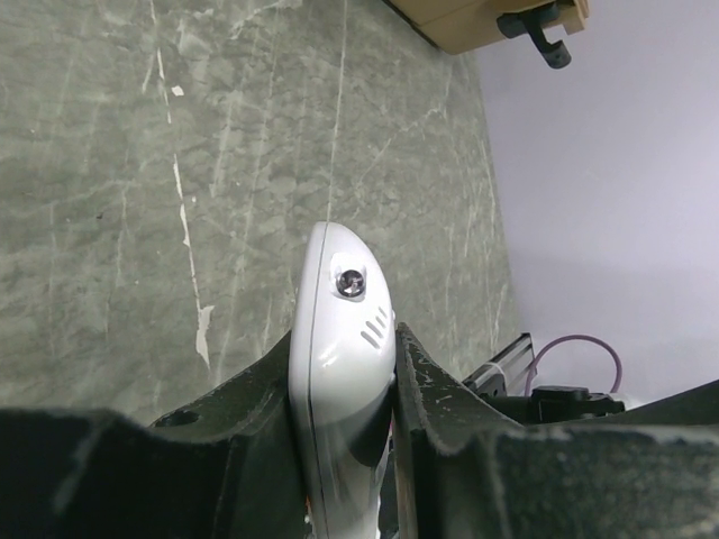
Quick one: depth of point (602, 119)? Its depth is about 69.8 centimeters.
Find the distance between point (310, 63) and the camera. Approximately 38.3 centimeters.
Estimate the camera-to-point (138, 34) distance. Around 25.7 centimeters.
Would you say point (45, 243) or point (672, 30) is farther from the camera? Looks like point (672, 30).
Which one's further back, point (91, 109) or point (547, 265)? Point (547, 265) is deeper.
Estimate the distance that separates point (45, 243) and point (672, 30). 77.5 centimeters or so.
